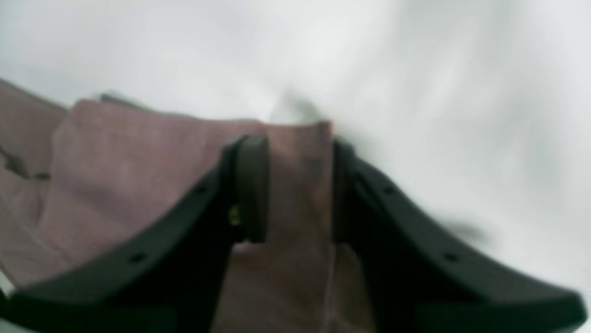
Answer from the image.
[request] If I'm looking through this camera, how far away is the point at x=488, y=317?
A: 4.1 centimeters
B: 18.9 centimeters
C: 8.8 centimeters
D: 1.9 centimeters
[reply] A
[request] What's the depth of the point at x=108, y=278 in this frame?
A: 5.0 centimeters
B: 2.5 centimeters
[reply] A
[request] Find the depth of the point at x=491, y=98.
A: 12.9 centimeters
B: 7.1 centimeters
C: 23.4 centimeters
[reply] A
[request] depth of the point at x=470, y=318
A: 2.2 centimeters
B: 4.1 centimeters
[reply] B
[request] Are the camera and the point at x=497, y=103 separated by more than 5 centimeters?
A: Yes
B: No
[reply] A
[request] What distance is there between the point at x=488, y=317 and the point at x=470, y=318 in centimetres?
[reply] 0.3 centimeters
